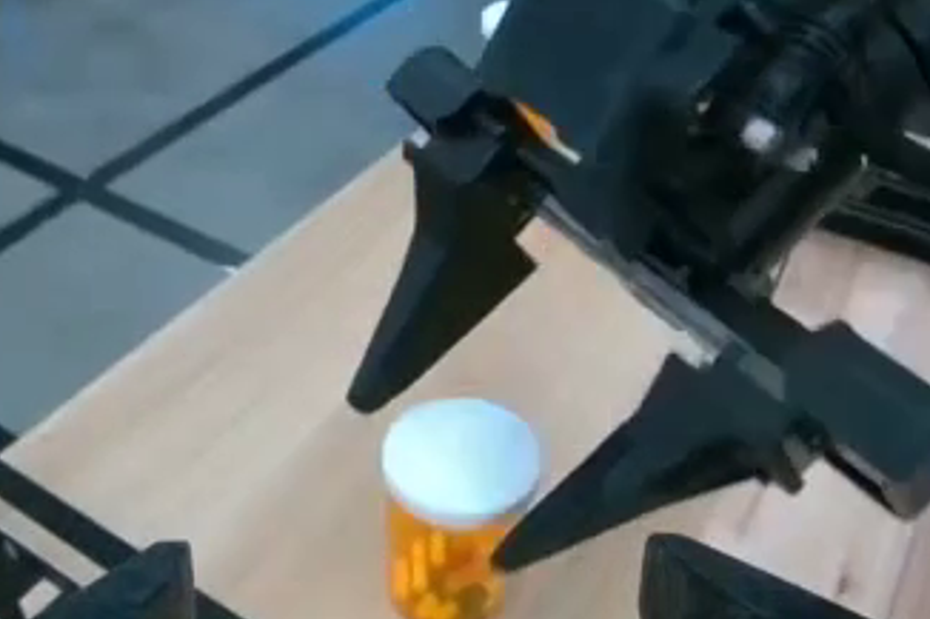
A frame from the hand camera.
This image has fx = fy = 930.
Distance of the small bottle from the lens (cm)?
27 cm
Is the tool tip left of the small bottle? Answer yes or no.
Yes
